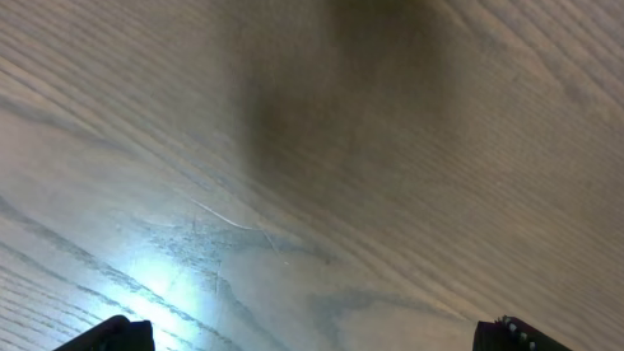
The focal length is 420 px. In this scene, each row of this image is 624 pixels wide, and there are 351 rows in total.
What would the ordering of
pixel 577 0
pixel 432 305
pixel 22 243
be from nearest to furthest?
pixel 22 243 < pixel 432 305 < pixel 577 0

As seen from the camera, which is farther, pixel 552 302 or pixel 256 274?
pixel 552 302

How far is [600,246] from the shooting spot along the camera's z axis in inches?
12.15

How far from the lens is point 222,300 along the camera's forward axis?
0.857 feet

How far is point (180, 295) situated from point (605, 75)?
0.343 metres

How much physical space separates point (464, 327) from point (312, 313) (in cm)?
11.1

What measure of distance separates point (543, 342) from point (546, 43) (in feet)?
0.942

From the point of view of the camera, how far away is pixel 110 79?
252mm

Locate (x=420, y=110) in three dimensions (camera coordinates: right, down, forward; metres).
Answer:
(0.074, -0.045, 0.285)

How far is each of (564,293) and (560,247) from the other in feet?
0.116

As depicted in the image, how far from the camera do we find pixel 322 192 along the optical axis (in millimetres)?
273

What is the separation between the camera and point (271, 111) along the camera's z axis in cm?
26.8

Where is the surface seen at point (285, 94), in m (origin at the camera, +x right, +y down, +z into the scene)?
(-0.017, -0.052, 0.270)

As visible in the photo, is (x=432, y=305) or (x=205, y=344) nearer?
(x=205, y=344)

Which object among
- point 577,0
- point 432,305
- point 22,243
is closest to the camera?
point 22,243

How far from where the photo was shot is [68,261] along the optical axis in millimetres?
247

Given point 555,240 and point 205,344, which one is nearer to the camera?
point 205,344

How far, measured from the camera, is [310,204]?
27.1cm

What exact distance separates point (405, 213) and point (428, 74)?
0.316 feet

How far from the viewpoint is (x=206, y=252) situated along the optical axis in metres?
0.260

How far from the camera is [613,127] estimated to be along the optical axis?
0.310m

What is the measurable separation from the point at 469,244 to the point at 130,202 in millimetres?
228

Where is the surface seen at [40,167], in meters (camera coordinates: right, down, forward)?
(-0.161, -0.005, 0.245)
